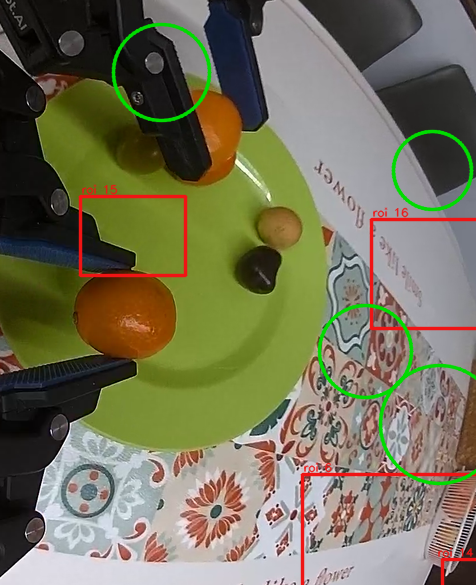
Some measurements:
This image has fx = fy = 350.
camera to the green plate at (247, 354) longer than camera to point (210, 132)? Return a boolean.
true
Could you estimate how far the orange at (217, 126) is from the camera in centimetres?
13.1 centimetres
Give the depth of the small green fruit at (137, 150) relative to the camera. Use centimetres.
16.0 centimetres
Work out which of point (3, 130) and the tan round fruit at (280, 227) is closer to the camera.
point (3, 130)
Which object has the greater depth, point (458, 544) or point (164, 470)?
point (458, 544)
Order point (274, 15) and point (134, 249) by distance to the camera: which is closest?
point (134, 249)
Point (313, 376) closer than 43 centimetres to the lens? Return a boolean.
true
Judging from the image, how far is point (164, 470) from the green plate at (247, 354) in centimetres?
8.5 centimetres
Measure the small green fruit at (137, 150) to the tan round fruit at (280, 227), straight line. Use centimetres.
10.2 centimetres
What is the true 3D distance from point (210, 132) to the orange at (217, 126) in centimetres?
0.4 centimetres
